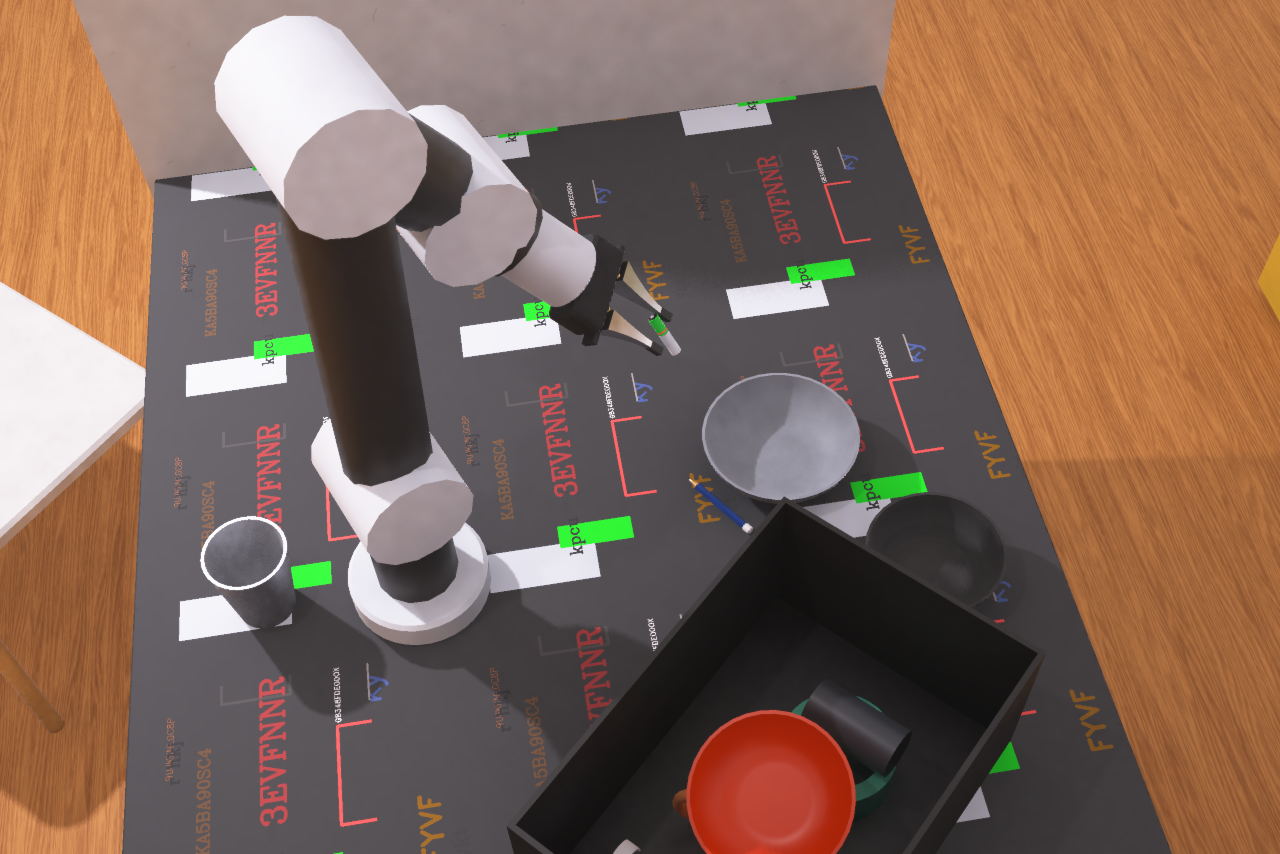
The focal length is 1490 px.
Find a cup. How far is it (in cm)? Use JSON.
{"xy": [249, 563], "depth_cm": 145.6}
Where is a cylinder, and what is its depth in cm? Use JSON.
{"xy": [858, 727], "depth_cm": 126.8}
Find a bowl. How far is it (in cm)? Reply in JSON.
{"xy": [771, 788], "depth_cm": 123.3}
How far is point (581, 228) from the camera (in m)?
1.76
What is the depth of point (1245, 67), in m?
3.20
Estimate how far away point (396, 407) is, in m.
1.19
